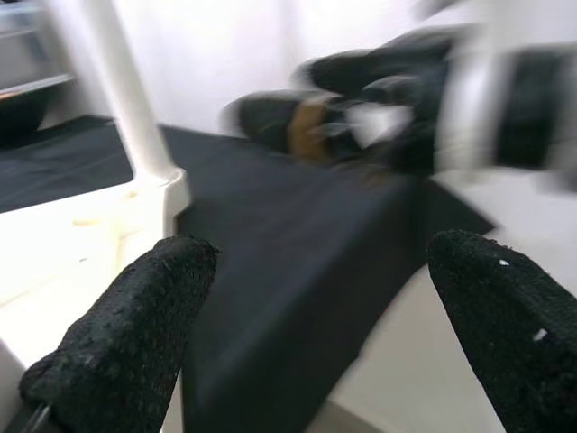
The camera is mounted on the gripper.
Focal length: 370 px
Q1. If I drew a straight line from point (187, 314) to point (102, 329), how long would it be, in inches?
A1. ~0.9 in

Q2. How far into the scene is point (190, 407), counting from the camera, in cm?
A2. ~20.8 cm

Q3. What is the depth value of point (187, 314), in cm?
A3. ~8.2 cm

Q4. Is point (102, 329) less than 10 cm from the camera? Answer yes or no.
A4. yes

